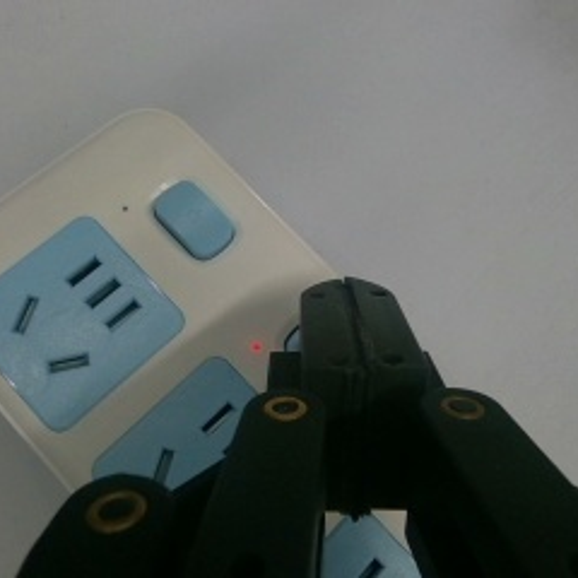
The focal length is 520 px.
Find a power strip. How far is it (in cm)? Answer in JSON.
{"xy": [107, 295], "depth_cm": 11.0}
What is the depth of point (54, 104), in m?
0.152
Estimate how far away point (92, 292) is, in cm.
11.0
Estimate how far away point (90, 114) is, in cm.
15.3
